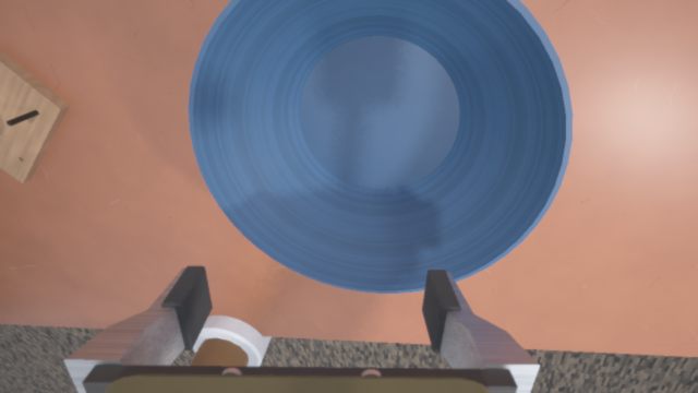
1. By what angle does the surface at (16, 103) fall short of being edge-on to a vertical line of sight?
90 deg.
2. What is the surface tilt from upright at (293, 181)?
36 deg.
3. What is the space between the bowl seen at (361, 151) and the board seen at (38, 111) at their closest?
6.3 inches.
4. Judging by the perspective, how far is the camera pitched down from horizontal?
55 deg.
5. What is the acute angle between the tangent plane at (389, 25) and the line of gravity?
37 deg.
